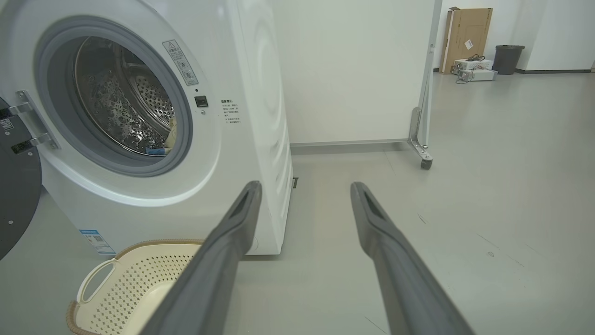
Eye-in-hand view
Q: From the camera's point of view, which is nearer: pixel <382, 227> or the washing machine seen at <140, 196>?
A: pixel <382, 227>
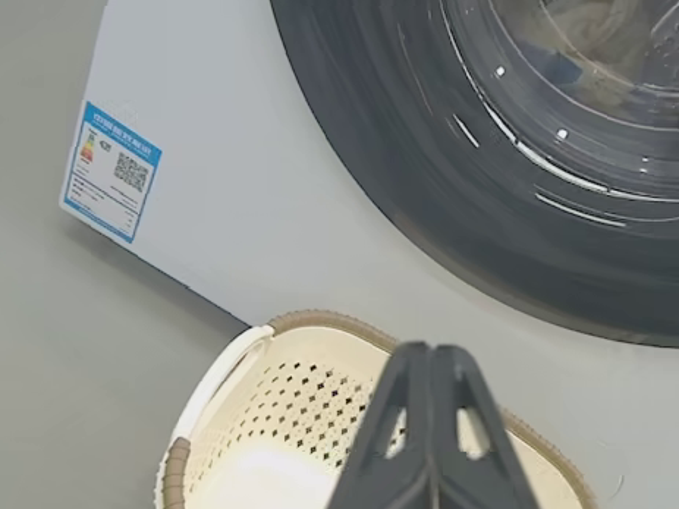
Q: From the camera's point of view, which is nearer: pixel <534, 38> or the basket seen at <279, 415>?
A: pixel <534, 38>
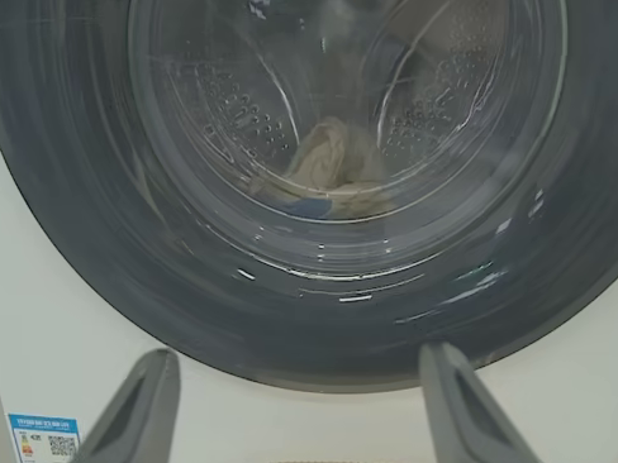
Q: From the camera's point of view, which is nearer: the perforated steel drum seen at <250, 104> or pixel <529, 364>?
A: the perforated steel drum seen at <250, 104>
